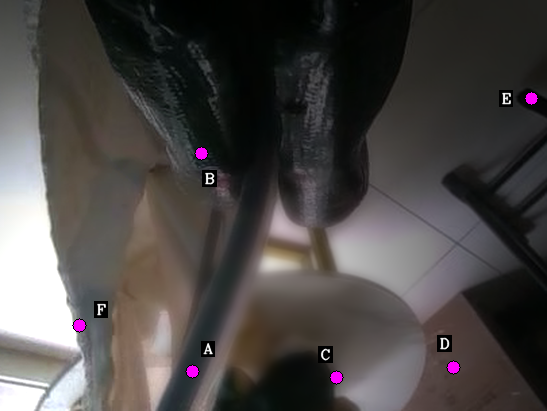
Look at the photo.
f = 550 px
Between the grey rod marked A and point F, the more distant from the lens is point F.
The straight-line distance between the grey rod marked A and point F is 10 centimeters.
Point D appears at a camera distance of 130 centimeters.
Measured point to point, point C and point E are 67 centimeters apart.
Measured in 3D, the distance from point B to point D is 137 centimeters.
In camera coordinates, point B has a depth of 7 centimeters.
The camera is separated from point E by 103 centimeters.
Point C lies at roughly 76 centimeters from the camera.
